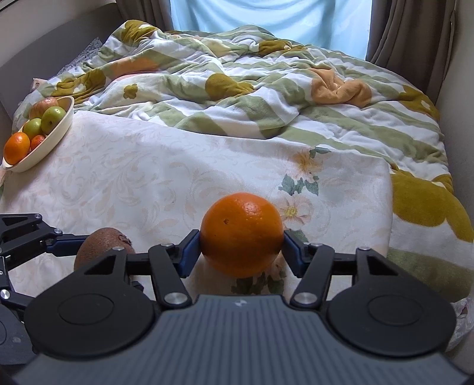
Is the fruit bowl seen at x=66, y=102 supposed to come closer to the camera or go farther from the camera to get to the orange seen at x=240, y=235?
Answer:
Closer
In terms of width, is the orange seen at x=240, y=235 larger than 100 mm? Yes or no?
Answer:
No
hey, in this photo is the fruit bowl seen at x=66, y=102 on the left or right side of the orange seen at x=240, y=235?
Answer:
Left
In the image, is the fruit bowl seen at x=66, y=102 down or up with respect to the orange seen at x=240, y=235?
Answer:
Up
